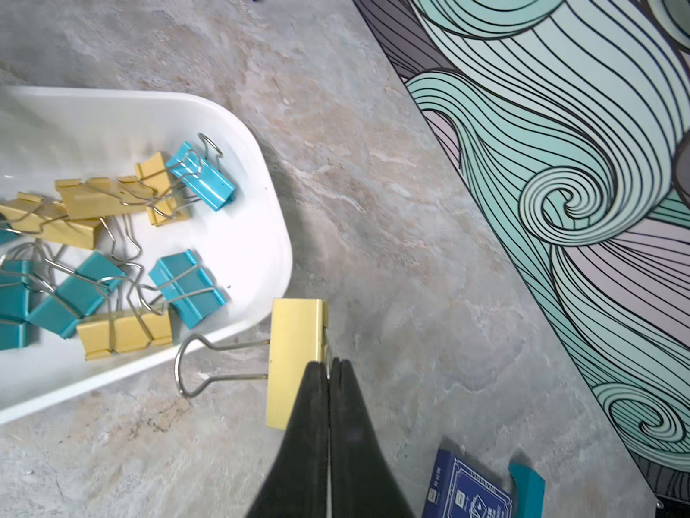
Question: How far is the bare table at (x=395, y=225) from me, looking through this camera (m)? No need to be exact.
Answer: about 0.37 m

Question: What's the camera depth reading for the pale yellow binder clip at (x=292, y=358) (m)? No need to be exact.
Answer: about 0.11 m

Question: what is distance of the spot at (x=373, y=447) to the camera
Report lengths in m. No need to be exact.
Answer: about 0.06 m

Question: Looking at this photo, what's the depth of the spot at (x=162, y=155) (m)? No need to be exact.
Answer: about 0.22 m

